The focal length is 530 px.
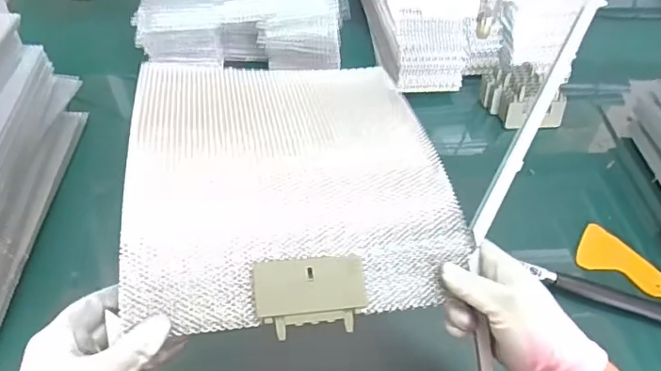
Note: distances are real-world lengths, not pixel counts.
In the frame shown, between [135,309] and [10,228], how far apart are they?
0.241 meters

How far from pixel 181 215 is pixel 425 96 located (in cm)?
54.1

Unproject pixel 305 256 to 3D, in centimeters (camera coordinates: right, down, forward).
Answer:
(-2.0, 5.6, 41.5)

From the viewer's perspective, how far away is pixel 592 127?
1.372m

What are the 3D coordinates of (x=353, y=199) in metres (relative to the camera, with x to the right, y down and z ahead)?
(0.020, 0.012, 0.465)

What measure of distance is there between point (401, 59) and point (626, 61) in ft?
2.735

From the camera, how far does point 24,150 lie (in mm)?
560

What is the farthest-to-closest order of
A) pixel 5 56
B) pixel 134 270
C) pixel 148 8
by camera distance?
1. pixel 148 8
2. pixel 5 56
3. pixel 134 270

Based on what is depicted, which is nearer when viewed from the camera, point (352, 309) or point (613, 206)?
point (352, 309)

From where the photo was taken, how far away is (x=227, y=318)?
387 millimetres

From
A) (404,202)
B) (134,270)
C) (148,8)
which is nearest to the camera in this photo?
(134,270)

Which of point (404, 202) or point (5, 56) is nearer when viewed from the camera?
point (404, 202)

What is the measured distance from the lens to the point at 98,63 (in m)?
0.912

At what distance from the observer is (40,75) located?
0.609 metres

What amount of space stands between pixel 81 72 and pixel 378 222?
0.693m

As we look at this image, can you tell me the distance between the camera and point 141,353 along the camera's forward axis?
13.95 inches

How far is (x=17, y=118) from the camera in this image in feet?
1.824

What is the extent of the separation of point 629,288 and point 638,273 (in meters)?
0.021

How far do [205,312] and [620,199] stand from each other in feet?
2.099

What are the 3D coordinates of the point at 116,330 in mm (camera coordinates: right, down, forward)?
(-149, 101, 368)

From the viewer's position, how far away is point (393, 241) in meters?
0.438

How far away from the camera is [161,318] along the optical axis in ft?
1.217

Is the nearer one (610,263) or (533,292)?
(533,292)
